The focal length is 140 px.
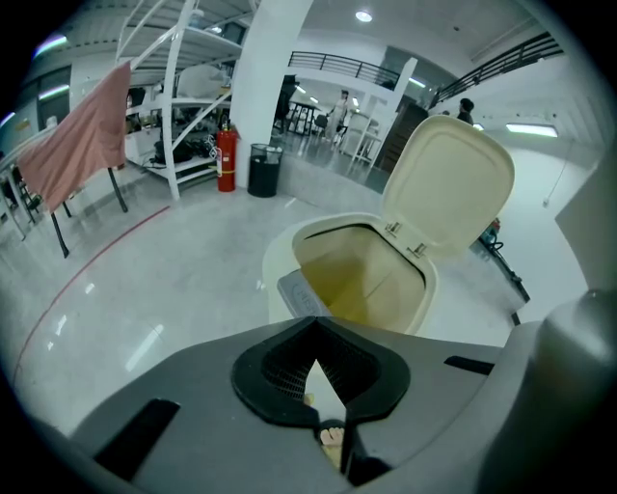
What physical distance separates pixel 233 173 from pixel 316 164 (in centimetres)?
58.3

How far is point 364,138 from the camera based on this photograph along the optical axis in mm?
1727

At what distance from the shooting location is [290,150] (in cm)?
113.2

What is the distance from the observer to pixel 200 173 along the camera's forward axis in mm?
808

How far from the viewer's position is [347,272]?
38.8 centimetres

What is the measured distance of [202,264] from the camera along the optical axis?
1.660 ft

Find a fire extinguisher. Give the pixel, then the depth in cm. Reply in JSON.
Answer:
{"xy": [225, 159], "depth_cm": 76.1}

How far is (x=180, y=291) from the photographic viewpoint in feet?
1.325

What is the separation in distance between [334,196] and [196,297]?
0.978m

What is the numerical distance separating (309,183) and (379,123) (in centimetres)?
163.3

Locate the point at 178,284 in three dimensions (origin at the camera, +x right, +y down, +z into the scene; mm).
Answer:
(-485, 136, 418)

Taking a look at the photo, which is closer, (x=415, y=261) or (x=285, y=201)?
(x=415, y=261)

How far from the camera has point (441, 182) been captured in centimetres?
19.9

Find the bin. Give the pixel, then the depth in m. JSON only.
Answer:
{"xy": [281, 260], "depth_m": 0.153}

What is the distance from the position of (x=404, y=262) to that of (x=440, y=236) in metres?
0.089

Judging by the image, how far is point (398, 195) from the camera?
25.7cm

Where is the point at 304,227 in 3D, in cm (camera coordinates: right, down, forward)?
(-1.0, -2.9, 21.0)

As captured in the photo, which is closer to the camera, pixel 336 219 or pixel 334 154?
pixel 336 219

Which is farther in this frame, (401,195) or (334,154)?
(334,154)
